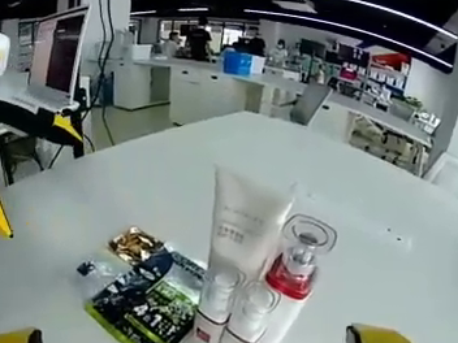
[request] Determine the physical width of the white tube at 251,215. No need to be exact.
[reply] 5 centimeters
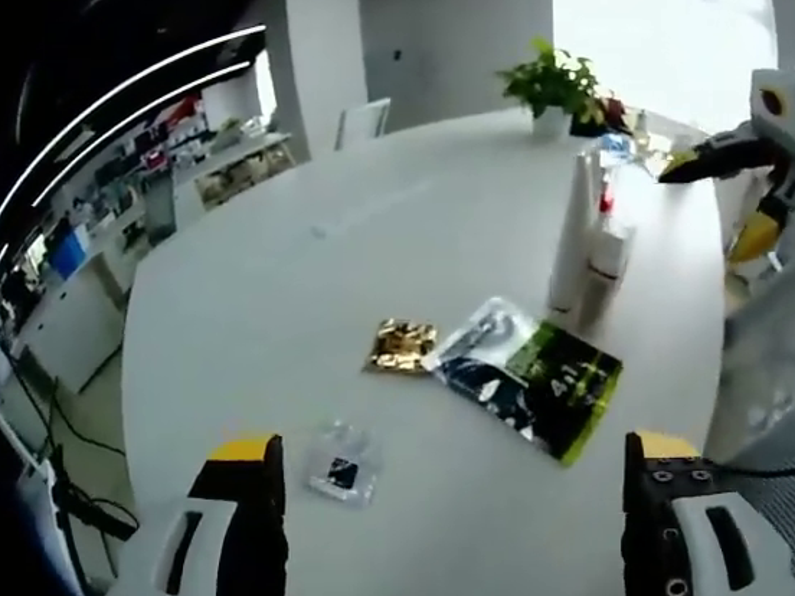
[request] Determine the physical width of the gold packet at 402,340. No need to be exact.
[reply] 6 centimeters
